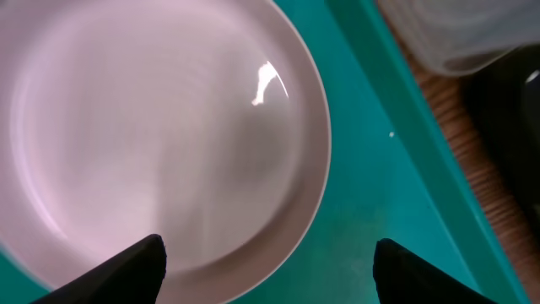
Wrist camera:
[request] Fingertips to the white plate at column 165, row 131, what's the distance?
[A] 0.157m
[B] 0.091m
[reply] [B] 0.091m
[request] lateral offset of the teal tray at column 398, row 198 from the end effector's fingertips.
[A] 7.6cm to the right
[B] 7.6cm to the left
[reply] [A] 7.6cm to the right
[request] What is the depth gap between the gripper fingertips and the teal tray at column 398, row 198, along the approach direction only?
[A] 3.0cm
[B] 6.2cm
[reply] [B] 6.2cm
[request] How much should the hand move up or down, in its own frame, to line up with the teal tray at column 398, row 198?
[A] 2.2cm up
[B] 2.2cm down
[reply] [B] 2.2cm down
